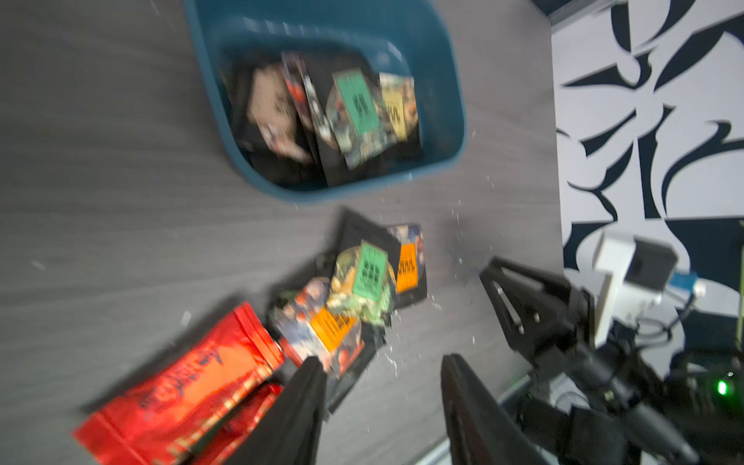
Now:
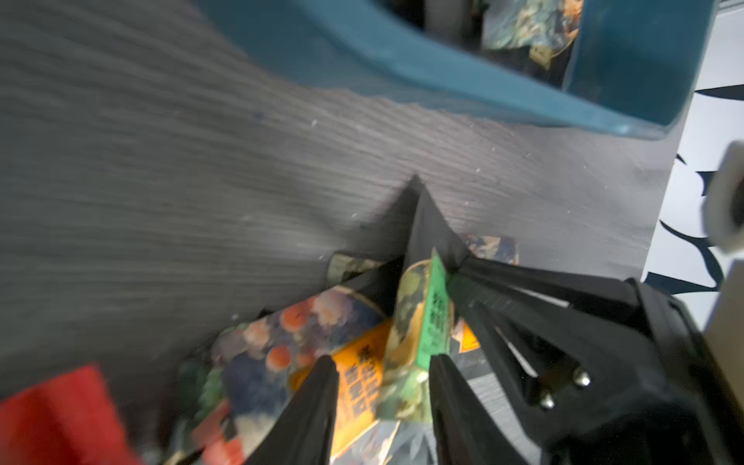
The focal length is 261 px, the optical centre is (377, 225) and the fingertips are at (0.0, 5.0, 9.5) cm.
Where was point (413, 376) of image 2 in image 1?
[354, 298]
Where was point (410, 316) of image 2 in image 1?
[346, 273]
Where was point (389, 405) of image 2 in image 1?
[336, 309]
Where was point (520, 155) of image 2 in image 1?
[408, 181]
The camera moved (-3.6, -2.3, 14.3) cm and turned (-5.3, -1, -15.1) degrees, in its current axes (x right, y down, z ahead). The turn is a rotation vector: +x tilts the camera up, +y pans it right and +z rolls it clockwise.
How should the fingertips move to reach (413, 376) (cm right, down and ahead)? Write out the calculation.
Match in image 1: (354, 298)
Lens distortion: small
Corrected for the turn = (354, 298) rotated by (5.3, 1, 15.1) degrees = (344, 265)
Parallax in y = 265 - 376 = -111 px
Pixels from centre = 265 - 225 = 40 px
Depth = (focal length · move down - pixels from centre · move ahead) / parallax = (261 · (-2.3) - 40 · 14.3) / (-111) = (-600.3 - 572) / (-111) = -1172.3 / (-111) = 10.6 cm
Right of the camera ≈ 1.5 cm
Down from the camera ≈ 5.8 cm
From the fingertips = (right, down, depth) - fingertips = (1.5, 5.8, 10.6) - (0.0, 5.0, 9.5) = (1.5, 0.8, 1.1) cm
Between the fingers? maybe
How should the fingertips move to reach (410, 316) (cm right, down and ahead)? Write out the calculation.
Match in image 1: (346, 273)
Lens distortion: small
Corrected for the turn = (346, 273) rotated by (5.3, 1, 15.1) degrees = (343, 240)
Parallax in y = 240 - 316 = -76 px
Pixels from centre = 240 - 225 = 15 px
Depth = (focal length · move down - pixels from centre · move ahead) / parallax = (261 · (-2.3) - 15 · 14.3) / (-76) = (-600.3 - 214.5) / (-76) = -814.8 / (-76) = 10.7 cm
Right of the camera ≈ 1.4 cm
Down from the camera ≈ 3.5 cm
From the fingertips = (right, down, depth) - fingertips = (1.4, 3.5, 10.7) - (0.0, 5.0, 9.5) = (1.4, -1.5, 1.2) cm
Between the fingers? no
